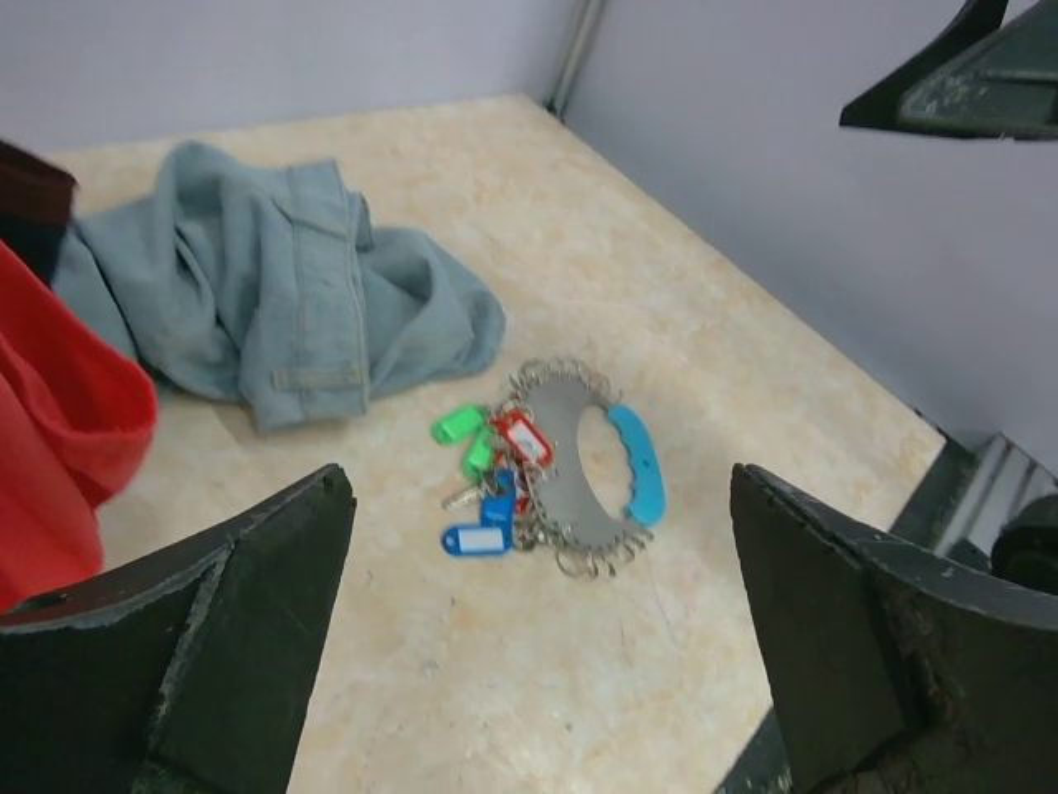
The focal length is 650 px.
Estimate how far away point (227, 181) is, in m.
0.444
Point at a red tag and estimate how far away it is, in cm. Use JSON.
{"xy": [531, 447], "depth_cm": 47.4}
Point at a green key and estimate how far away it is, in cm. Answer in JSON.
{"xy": [465, 420], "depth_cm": 49.8}
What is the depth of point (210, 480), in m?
0.407
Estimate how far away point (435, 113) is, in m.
0.797
